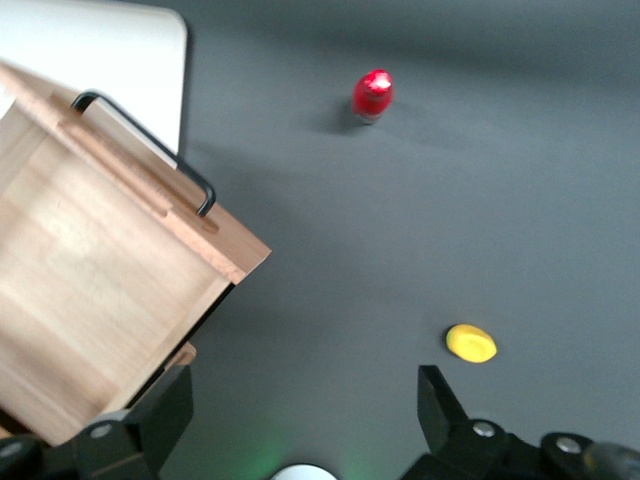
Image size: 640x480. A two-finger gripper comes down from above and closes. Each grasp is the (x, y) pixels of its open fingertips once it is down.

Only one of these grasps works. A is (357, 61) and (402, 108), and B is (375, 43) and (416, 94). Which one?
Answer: A

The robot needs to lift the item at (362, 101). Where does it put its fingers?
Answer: [[348, 102], [403, 82]]

